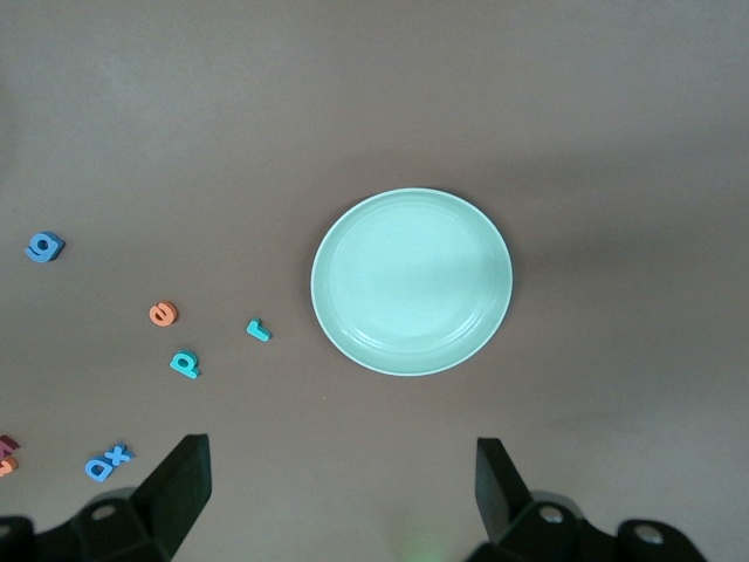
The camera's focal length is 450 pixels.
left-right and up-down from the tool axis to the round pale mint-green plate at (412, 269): 50 mm right, then 38 mm up.
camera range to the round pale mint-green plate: 464 mm.
